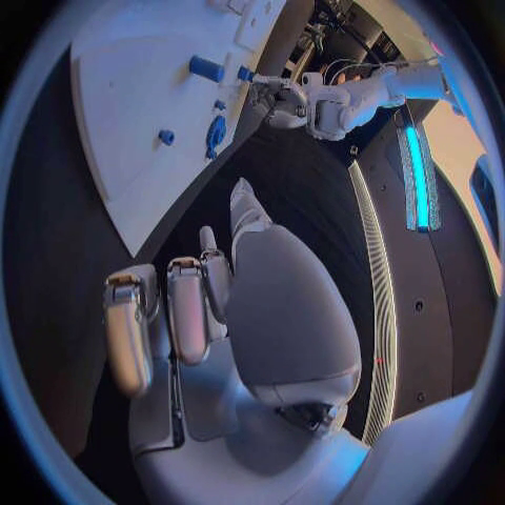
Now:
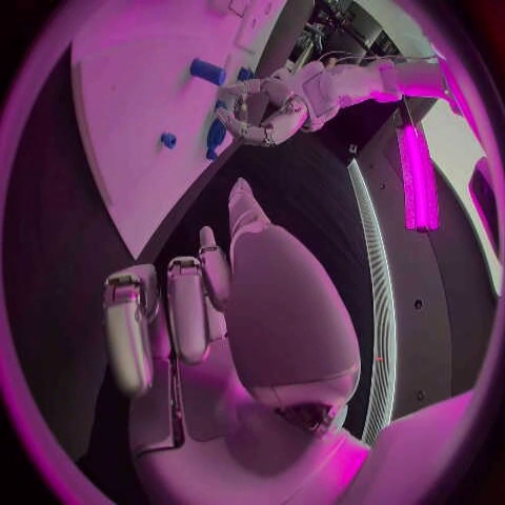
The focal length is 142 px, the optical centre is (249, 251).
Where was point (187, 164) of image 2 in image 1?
[186, 163]
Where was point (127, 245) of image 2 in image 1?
[126, 244]
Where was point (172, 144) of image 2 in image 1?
[170, 141]
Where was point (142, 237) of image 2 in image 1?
[141, 235]
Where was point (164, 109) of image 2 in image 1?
[162, 106]
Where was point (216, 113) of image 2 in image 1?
[215, 111]
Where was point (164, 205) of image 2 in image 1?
[163, 204]
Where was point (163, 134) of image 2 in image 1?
[161, 130]
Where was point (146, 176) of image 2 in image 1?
[144, 173]
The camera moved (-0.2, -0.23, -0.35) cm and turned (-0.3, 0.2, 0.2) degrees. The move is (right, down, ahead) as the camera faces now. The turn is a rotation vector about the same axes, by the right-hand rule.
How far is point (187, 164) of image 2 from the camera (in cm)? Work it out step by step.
Match in image 1: (186, 163)
Lens distortion: too large to triangulate
Estimated depth ≈ 23.3 cm
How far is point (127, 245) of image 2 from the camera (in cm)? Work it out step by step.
Match in image 1: (126, 244)
Lens distortion: too large to triangulate
Estimated depth ≈ 15.9 cm
